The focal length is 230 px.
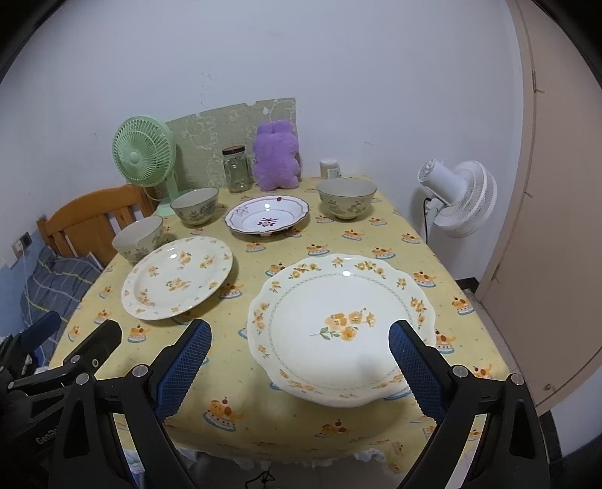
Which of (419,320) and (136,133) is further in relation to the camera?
(136,133)

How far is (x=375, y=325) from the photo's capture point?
0.260 m

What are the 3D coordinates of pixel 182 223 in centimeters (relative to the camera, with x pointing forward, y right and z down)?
(54.7, -30.5, -8.8)

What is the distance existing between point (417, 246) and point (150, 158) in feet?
2.147

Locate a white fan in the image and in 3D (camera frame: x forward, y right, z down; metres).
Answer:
[459, 197], at (0.591, 0.512, -0.193)

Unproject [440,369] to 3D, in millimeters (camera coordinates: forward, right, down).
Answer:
(69, 54, 43)

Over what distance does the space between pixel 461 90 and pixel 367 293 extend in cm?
90.6

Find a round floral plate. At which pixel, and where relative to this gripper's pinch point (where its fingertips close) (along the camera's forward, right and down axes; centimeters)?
[177,275], offset (23.8, -21.5, -0.5)

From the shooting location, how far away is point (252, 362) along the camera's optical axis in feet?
0.781

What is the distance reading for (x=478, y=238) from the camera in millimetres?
962

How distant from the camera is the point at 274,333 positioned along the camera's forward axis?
25.6 cm

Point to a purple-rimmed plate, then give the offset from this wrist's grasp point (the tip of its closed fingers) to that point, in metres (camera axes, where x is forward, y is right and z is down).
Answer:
(267,219), offset (0.375, -0.070, -0.122)

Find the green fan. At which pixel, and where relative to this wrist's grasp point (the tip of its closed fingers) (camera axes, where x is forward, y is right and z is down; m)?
(141, 150), offset (0.320, -0.408, -0.313)

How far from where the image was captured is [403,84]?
563 millimetres

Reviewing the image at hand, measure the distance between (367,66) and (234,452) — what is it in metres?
0.928

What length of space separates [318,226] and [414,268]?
0.698ft

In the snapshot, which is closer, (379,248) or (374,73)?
(379,248)

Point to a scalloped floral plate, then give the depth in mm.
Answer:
(341, 324), 267 mm

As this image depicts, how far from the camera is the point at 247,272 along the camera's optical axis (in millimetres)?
371

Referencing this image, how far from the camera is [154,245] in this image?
0.390 meters

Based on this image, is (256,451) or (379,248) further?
(379,248)

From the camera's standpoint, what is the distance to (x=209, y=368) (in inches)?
9.11
